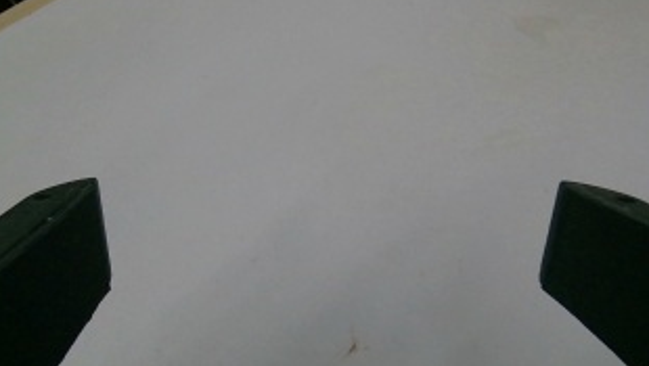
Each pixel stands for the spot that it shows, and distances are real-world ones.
<question>How long would a straight line from point (168,312) to point (206,132) be?</question>
<answer>101 millimeters or so.</answer>
<question>How long would a straight line from point (202,88) to point (331,287) be?</question>
<answer>152 millimeters or so.</answer>
<question>How long would a straight line from point (109,151) to point (336,189) be?</question>
<answer>135 millimeters or so.</answer>
